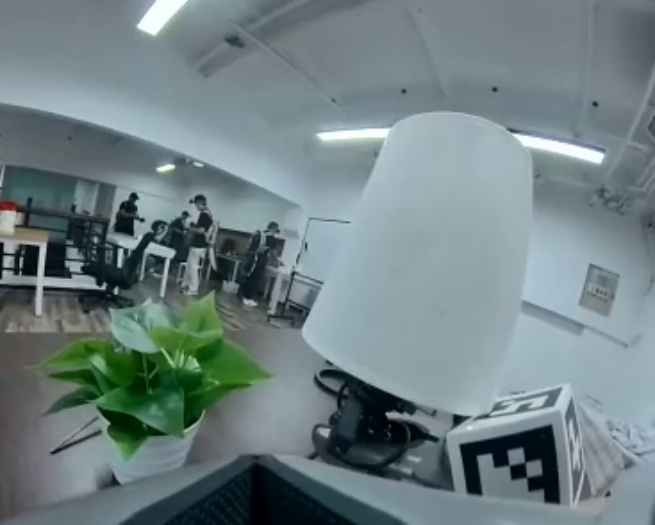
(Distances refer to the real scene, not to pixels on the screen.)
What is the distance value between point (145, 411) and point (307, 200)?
17.512ft

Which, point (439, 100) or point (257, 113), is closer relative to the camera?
point (439, 100)

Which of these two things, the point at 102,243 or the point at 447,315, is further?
the point at 102,243

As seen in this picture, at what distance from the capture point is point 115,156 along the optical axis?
3.338m

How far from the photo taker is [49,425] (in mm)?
166

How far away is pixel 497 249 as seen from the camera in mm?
151

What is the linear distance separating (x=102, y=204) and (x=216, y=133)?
2100mm

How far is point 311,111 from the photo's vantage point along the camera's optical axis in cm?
401.9

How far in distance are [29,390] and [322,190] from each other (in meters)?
5.203

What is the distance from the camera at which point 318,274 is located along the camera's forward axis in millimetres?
3833

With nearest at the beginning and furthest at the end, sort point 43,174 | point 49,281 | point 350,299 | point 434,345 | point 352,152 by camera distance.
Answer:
point 434,345 < point 350,299 < point 49,281 < point 43,174 < point 352,152

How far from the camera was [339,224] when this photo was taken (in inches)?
147.41

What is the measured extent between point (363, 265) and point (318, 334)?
0.053m

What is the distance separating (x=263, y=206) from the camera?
5349mm

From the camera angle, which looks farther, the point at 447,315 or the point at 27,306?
the point at 27,306

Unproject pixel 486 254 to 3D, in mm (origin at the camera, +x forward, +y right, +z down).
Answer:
(149, 88, -7)

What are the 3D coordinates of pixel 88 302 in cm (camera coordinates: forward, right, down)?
(212.0, -250.6, 32.0)

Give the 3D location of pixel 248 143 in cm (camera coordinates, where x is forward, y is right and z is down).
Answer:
(421.1, -117.3, -196.5)

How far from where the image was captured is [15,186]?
2.248 metres

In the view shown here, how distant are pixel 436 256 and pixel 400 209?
3.4 centimetres

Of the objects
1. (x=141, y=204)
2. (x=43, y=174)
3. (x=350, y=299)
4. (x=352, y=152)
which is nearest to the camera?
(x=350, y=299)

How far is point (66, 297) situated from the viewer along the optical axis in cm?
203.2

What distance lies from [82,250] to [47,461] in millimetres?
3851
